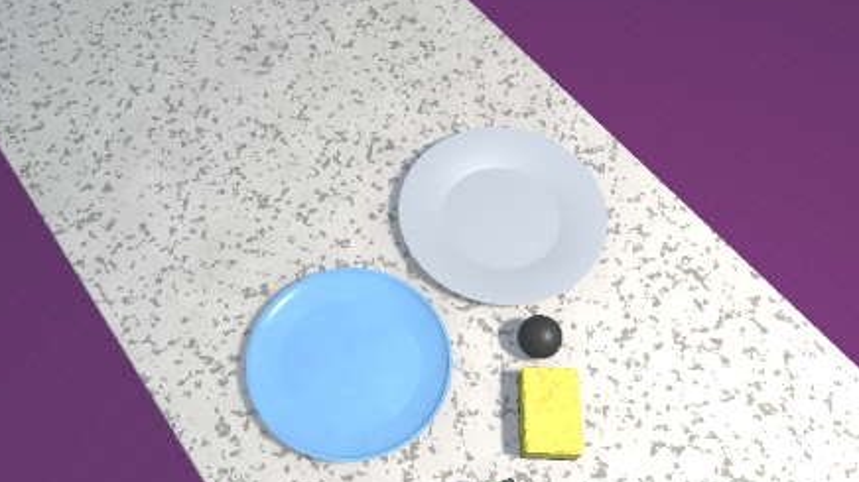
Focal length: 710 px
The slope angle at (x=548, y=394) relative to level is 0 deg.
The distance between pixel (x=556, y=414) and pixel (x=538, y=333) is 81 mm.
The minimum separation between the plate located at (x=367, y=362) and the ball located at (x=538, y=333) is 68 mm.
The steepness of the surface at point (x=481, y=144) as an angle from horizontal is 13 deg.
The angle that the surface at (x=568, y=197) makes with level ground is 17 deg.
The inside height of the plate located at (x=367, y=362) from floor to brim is 11 mm.
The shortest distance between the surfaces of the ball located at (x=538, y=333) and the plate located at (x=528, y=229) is 18 mm.
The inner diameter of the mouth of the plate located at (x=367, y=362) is 203 mm.
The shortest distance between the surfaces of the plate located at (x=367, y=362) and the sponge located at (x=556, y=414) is 68 mm.
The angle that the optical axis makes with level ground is 60 deg.
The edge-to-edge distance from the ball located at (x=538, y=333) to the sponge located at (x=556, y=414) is 12 mm.
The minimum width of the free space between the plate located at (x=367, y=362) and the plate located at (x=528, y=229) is 21 mm.
